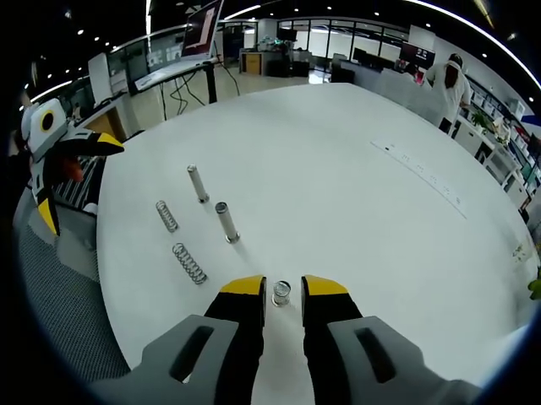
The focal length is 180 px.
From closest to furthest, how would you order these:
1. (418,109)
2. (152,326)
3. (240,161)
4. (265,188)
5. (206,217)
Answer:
(152,326), (206,217), (265,188), (240,161), (418,109)

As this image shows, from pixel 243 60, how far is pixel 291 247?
5065 mm

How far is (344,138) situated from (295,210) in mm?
238

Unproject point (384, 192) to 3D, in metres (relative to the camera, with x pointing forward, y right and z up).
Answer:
(0.257, 0.175, 0.012)

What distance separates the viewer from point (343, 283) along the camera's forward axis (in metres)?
0.166

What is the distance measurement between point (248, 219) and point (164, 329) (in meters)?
0.170

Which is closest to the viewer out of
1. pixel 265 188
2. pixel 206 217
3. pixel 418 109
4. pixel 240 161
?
pixel 206 217

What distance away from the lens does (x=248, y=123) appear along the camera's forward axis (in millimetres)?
397

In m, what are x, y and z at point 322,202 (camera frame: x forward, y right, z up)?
(0.240, 0.062, -0.004)

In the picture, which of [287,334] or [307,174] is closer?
[287,334]

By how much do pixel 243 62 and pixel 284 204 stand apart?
5002 millimetres

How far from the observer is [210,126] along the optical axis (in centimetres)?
39.2

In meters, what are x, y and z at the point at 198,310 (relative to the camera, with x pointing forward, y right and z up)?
(0.142, -0.080, -0.112)

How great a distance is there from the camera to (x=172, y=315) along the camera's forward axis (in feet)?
0.441

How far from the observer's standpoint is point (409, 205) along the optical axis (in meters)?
0.240

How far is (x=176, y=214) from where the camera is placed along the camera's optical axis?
221 mm

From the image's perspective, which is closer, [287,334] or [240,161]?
[287,334]

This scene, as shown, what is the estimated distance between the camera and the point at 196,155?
31.1cm

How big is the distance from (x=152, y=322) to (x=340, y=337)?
0.636 feet

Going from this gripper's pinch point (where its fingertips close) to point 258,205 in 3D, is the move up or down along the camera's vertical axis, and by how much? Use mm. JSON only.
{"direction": "up", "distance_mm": 55}

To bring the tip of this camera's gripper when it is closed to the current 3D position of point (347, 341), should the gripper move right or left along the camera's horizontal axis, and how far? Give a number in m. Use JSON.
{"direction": "right", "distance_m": 0.021}

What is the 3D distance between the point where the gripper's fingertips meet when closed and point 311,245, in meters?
0.081

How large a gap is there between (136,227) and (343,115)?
1.866 feet

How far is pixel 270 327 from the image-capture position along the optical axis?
137 millimetres

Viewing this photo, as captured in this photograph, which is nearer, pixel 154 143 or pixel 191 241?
pixel 191 241

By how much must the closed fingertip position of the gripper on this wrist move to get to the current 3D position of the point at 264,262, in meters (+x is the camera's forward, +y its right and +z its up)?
(0.058, -0.018, -0.005)

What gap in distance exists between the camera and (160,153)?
12.69 inches
